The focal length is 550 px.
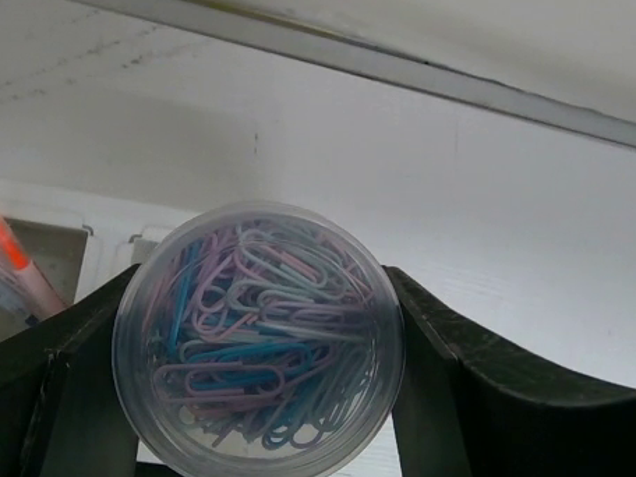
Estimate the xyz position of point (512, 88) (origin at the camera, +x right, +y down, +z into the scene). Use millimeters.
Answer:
(151, -117, 427)

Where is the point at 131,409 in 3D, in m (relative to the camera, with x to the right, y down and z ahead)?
(-0.039, 0.036, 0.114)

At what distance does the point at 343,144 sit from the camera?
388 millimetres

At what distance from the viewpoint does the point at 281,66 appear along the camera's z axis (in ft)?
1.25

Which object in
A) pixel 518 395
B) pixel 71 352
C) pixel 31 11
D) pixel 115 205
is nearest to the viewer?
pixel 518 395

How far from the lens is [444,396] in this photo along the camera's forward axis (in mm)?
92

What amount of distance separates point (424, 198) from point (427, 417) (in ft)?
1.00

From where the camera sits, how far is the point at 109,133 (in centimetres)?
35.5

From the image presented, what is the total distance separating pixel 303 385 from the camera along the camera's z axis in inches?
4.96

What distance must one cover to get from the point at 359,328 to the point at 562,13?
284mm

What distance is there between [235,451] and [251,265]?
0.04 m

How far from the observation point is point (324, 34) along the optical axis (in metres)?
0.40

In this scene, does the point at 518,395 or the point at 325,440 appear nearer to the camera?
the point at 518,395

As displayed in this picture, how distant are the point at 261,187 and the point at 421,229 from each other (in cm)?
11.8

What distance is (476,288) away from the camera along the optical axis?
400mm

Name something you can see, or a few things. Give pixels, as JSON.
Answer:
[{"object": "round clear tub", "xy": [257, 336]}]

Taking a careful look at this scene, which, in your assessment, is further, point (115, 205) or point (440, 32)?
point (440, 32)

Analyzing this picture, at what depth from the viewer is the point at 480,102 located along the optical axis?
0.42 metres
